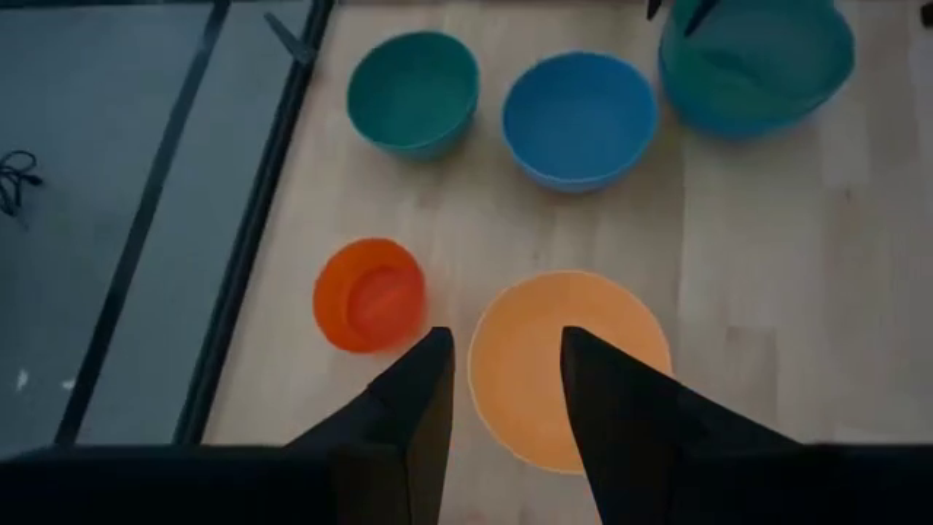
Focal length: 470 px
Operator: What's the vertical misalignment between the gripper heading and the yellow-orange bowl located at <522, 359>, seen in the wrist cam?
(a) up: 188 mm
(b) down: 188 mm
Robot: (b) down: 188 mm
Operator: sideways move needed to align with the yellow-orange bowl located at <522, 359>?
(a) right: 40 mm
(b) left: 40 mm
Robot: (a) right: 40 mm
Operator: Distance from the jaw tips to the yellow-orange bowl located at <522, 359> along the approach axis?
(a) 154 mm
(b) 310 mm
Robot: (b) 310 mm
